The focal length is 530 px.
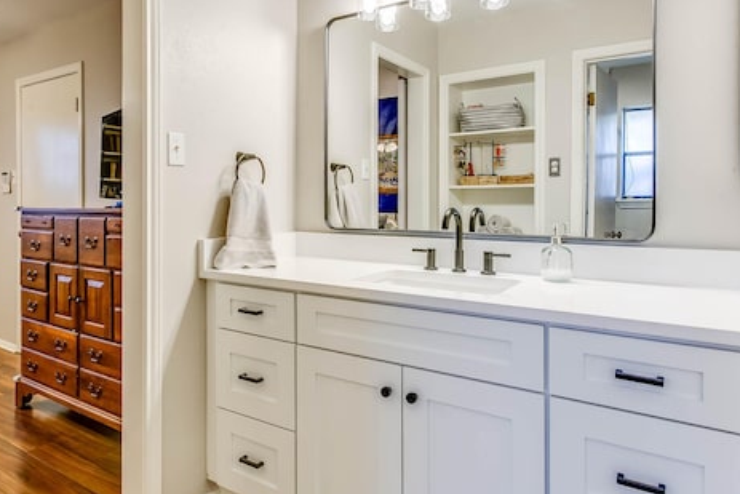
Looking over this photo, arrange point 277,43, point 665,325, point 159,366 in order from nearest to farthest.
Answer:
point 665,325 → point 159,366 → point 277,43

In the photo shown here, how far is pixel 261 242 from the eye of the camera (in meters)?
1.98

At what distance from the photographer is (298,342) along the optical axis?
1680 mm

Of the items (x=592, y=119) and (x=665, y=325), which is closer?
(x=665, y=325)

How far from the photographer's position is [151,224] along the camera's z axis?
169 cm

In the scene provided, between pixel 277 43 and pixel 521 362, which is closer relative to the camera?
pixel 521 362

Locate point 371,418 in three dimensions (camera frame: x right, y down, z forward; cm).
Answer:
(0, 49, 156)

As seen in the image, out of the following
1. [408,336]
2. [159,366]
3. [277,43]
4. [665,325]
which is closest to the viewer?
[665,325]

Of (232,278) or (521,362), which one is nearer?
(521,362)

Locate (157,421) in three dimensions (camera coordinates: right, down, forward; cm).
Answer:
(-71, 58, 176)

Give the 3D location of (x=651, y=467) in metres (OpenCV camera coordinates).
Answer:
(0.60, 0.47, 1.22)

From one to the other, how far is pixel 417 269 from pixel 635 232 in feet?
2.40

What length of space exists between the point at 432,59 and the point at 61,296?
6.81 feet

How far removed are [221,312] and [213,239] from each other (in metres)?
0.28

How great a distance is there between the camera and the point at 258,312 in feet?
5.76

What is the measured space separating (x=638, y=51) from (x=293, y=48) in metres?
1.38

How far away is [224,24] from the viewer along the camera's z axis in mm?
1925

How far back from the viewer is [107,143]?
3.11 meters

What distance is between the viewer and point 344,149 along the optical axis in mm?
2262

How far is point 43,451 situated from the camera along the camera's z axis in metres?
2.35

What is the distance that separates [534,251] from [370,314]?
26.8 inches

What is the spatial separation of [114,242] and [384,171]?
4.09 ft

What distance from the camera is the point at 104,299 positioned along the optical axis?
2.36m
